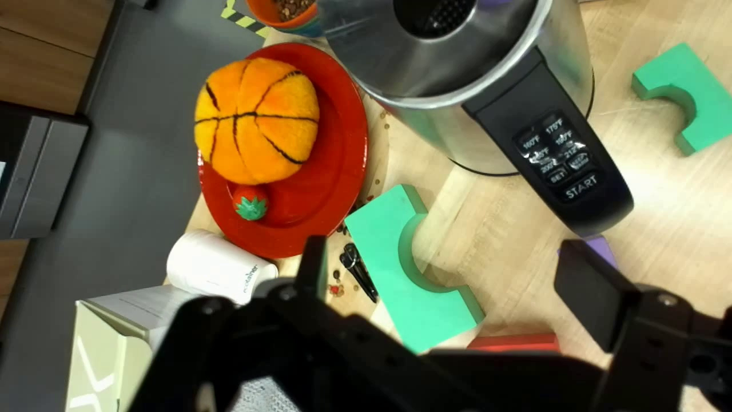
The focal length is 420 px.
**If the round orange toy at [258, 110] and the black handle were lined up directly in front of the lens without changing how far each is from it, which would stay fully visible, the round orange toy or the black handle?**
the black handle

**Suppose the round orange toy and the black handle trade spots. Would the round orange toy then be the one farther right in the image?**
yes

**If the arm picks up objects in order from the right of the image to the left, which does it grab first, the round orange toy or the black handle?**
the black handle

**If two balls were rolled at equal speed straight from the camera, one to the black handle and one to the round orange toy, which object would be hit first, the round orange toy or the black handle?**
the black handle

